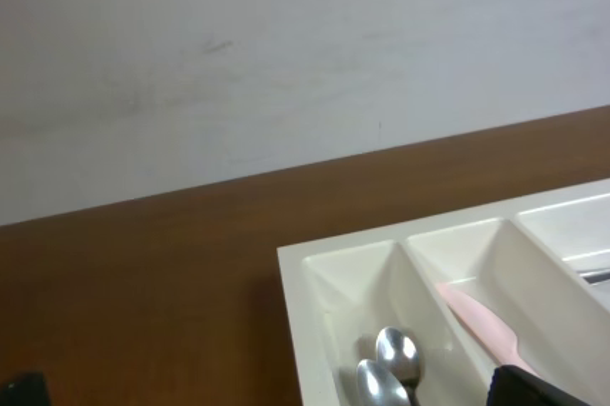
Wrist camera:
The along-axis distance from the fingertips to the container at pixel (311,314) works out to 171 mm.
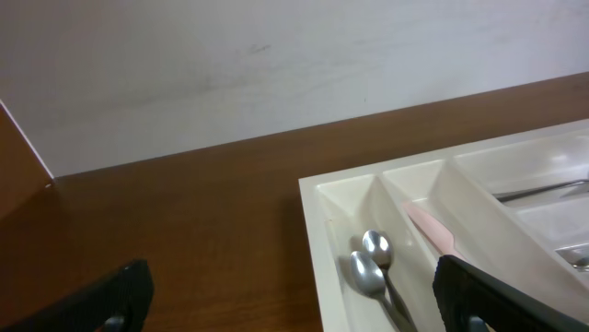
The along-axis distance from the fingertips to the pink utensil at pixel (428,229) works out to 185 mm.
